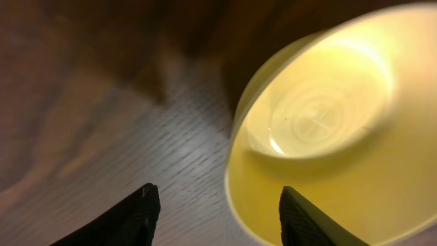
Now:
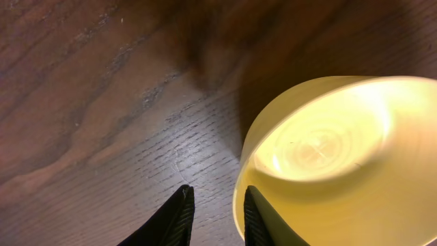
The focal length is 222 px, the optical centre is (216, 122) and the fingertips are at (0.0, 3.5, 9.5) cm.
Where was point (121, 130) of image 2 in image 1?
[85, 140]
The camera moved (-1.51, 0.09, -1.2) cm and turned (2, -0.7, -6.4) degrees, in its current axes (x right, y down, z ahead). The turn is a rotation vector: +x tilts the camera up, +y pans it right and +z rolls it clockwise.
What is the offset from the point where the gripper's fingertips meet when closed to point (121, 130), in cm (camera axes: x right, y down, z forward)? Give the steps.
In image 1: (85, 140)
Lens distortion: small
Corrected for the turn = (85, 140) rotated by (-2, 0.7, 6.4) degrees = (87, 133)
Parallax in x = 87 - 121 = -34 px
Pixels from centre = 87 - 216 = -129 px
Depth = (focal length * move right - pixels from centre * move ahead) / parallax = (222 * (-1.51) - (-129) * (-1.2)) / (-34) = (-335.22 - 154.8) / (-34) = -490.02 / (-34) = 14.4 cm
Right of the camera = (x - centre x) * depth / focal length = (121 - 216) * 14.4 / 222 = -6.2 cm
Down from the camera = (y - centre y) * depth / focal length = (130 - 122) * 14.4 / 222 = 0.5 cm
From the fingertips = (right, down, depth) - fingertips = (-6.2, 0.5, 14.4) - (0.0, 3.5, 9.5) = (-6.2, -3.0, 4.9) cm
Between the fingers? no
